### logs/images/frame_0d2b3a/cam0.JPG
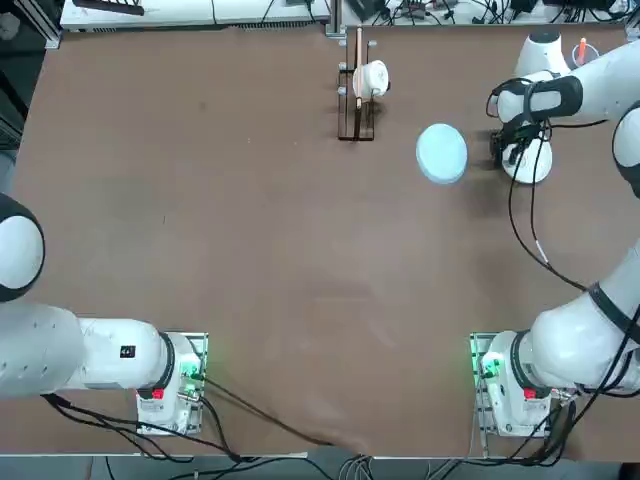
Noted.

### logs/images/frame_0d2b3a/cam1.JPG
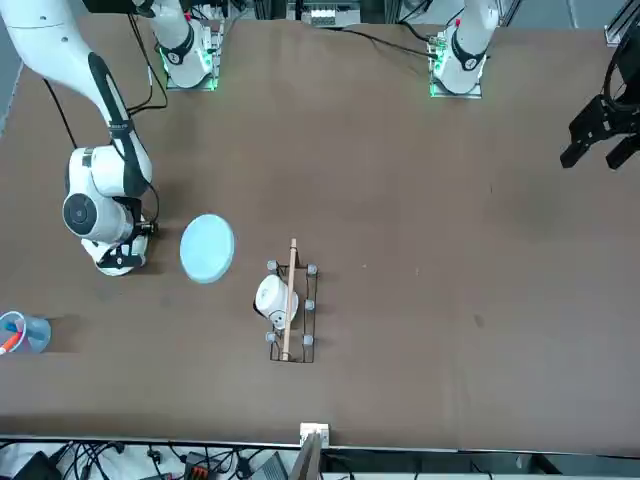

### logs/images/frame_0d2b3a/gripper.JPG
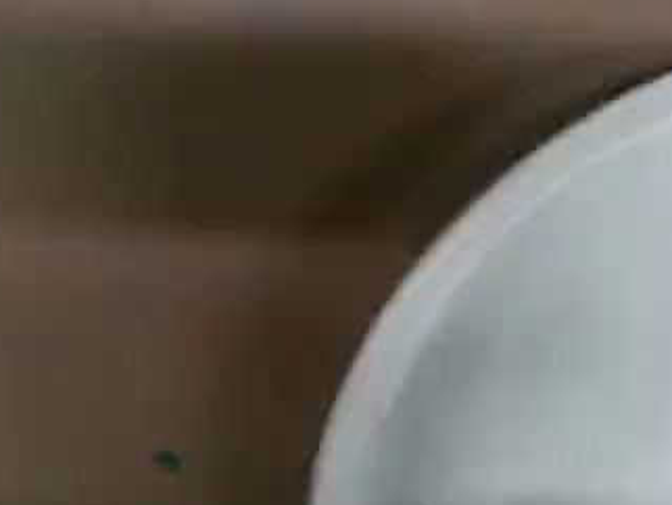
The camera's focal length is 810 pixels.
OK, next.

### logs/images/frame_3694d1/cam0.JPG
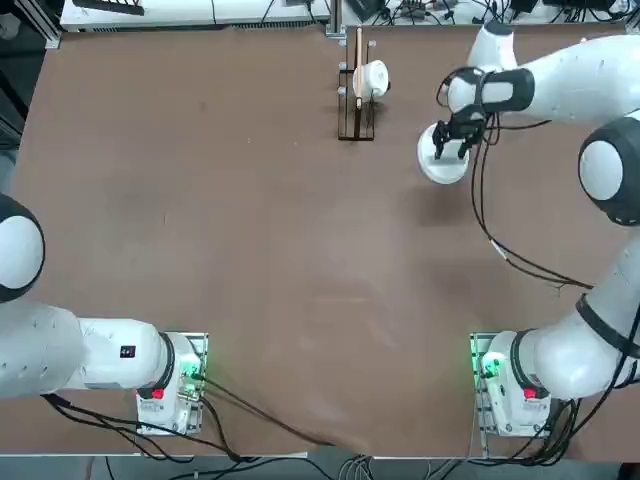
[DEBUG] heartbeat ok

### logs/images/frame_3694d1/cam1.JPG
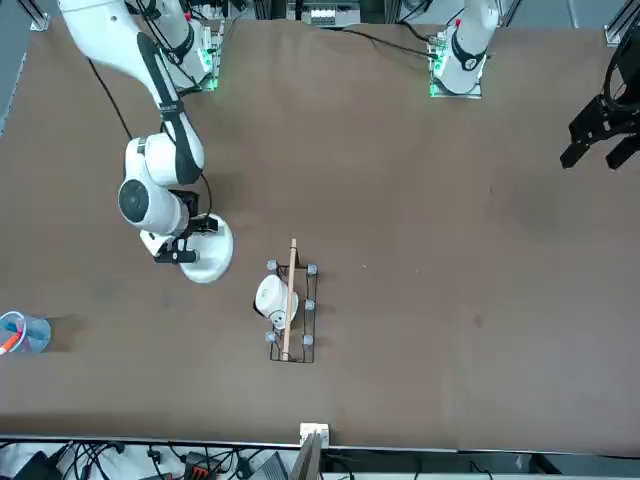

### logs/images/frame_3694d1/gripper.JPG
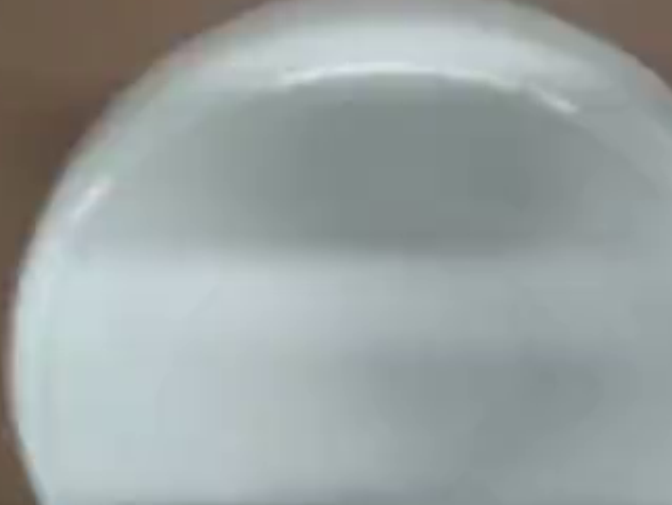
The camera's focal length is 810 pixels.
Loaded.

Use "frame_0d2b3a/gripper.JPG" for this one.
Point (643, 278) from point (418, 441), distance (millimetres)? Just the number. 52
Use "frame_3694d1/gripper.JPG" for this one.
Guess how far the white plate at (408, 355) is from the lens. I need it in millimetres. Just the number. 162
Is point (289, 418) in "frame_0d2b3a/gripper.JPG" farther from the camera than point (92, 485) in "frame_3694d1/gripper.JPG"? no
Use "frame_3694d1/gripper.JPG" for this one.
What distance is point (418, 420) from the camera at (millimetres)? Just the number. 165
